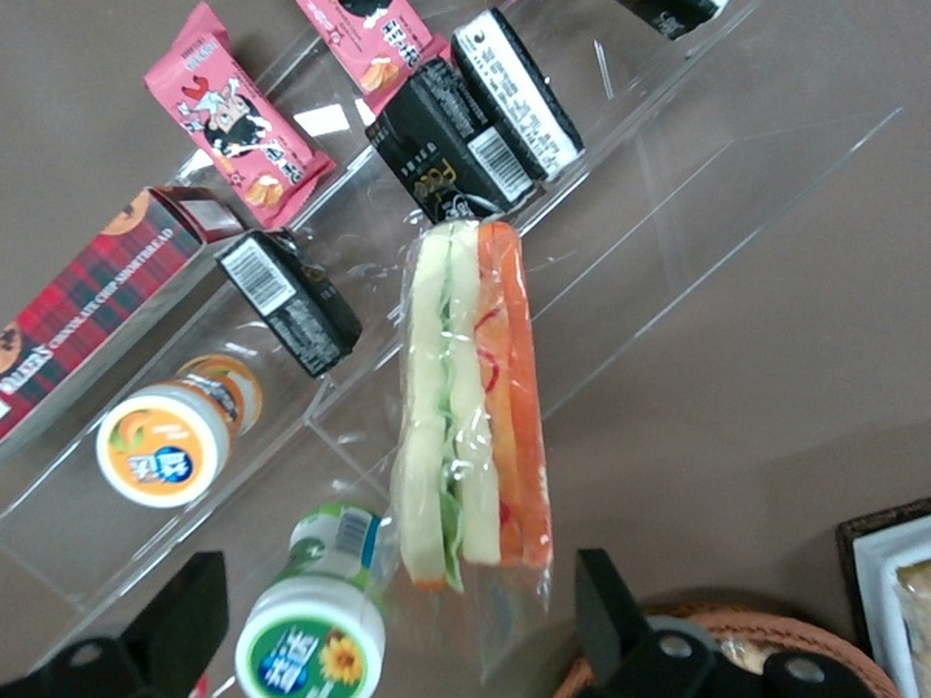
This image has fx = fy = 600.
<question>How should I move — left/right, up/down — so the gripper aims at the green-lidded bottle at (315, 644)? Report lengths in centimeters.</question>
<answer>left by 3.8 centimeters and down by 6.3 centimeters</answer>
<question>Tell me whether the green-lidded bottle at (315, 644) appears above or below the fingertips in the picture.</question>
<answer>below</answer>
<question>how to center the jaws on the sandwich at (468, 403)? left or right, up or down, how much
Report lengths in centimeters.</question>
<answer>right by 1.8 centimeters and up by 2.7 centimeters</answer>
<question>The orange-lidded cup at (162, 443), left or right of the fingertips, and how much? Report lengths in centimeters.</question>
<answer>left by 11.7 centimeters</answer>
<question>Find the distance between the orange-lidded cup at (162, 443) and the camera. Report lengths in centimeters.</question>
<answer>26.5 centimeters</answer>
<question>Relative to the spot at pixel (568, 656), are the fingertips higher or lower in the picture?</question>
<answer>higher</answer>
